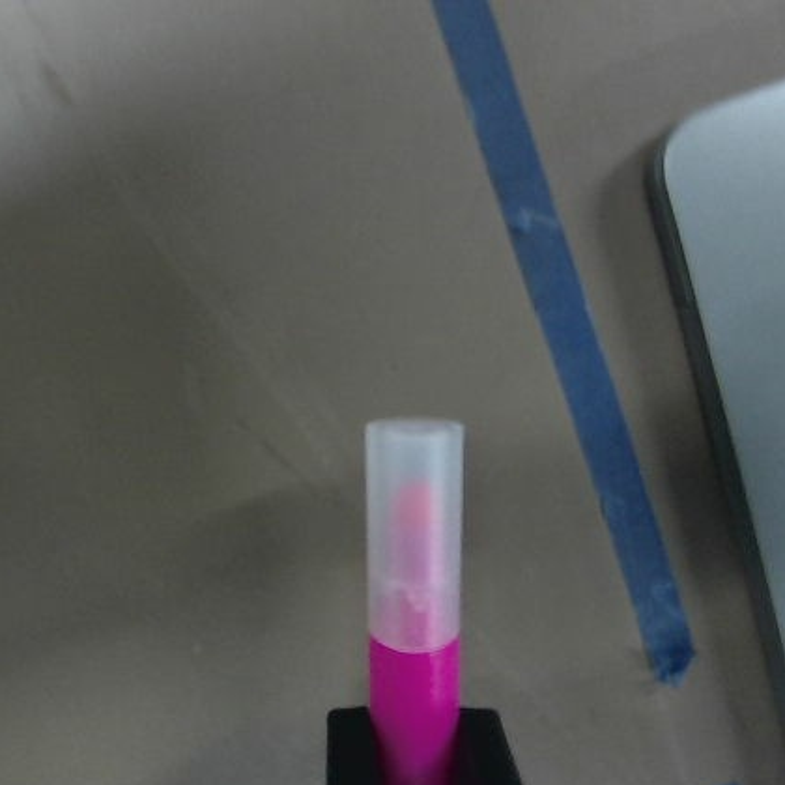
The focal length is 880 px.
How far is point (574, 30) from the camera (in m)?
0.151
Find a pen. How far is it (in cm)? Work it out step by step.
Position in the image: (412, 456)
Opposite edges: (371, 657), (458, 657)
Size in the image = 458 - 371 = 87 px
Real size: about 1.5 cm
Distance = focal length * real size / size in the image = 880 * 1.5 / 87 = 15.2 cm
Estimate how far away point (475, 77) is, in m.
0.153
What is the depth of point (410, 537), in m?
0.141
